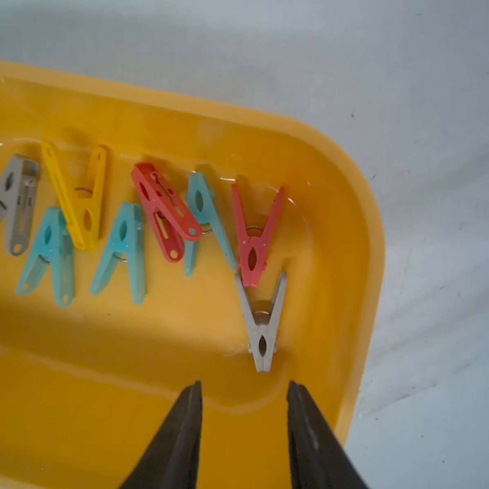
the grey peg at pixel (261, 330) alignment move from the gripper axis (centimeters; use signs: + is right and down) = 0.7, 2.6
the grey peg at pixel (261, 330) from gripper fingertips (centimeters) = 6.6
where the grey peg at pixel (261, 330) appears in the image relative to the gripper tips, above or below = above
